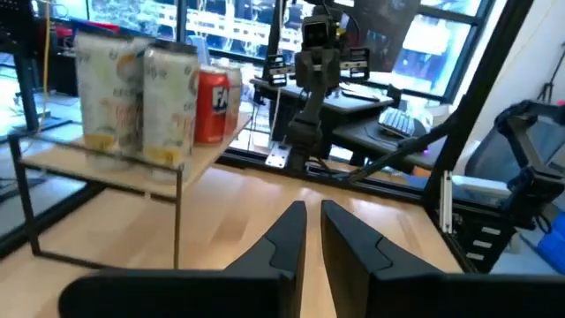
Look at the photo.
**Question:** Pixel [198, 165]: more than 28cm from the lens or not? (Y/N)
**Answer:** Y

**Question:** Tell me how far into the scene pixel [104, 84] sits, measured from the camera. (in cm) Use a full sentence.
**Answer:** Relative to the camera, pixel [104, 84] sits at a depth of 30.2cm.

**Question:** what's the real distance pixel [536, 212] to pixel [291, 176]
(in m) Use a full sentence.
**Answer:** Measured point to point, pixel [536, 212] and pixel [291, 176] are 0.636m apart.

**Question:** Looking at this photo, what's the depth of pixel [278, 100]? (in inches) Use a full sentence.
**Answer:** Measured from the camera, pixel [278, 100] is 42.0in away.

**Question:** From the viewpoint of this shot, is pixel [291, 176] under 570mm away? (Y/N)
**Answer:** N

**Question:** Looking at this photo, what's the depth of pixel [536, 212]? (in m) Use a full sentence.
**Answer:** From the viewpoint of this photo, pixel [536, 212] is 0.726m away.

